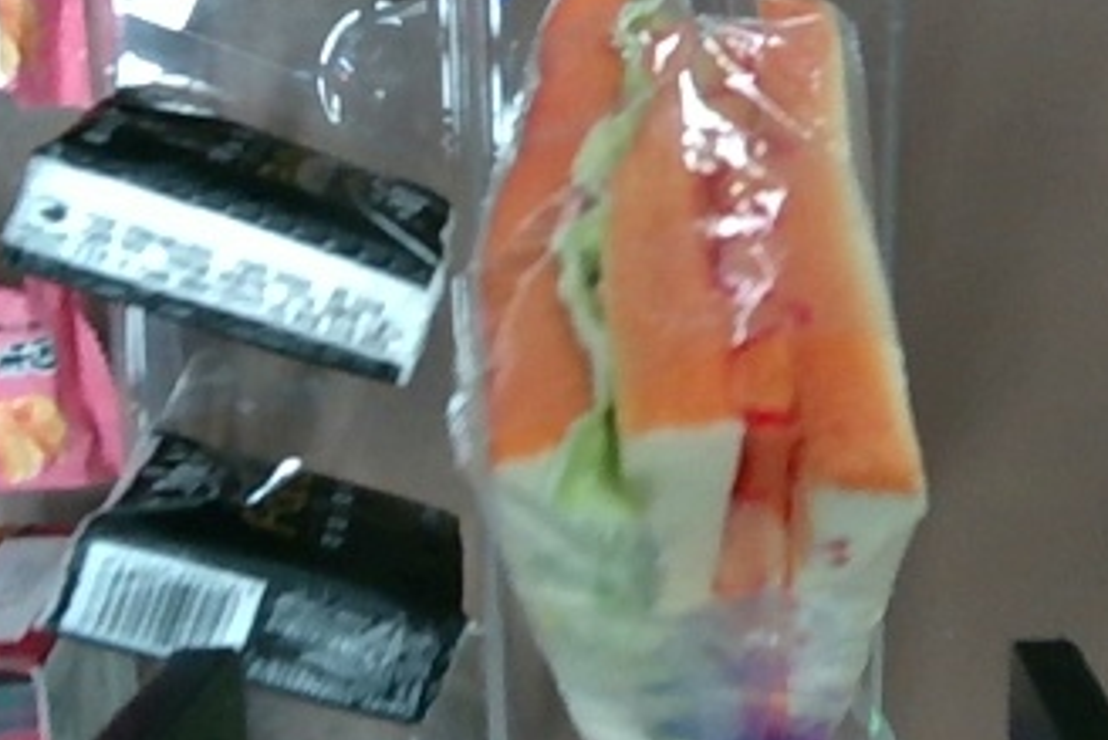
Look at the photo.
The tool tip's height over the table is two hundred thirty-seven millimetres.
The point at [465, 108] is zero millimetres above the table.
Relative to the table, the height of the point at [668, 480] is two hundred fifty-three millimetres.
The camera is three hundred seventy-nine millimetres above the table.
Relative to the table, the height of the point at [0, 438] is sixty-five millimetres.
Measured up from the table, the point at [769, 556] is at two hundred forty-three millimetres.
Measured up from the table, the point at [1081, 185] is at zero millimetres.
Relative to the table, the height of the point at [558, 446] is two hundred fifty-one millimetres.
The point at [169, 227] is one hundred forty-three millimetres above the table.
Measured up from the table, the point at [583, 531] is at two hundred forty-eight millimetres.
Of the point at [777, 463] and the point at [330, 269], the point at [777, 463] is higher.
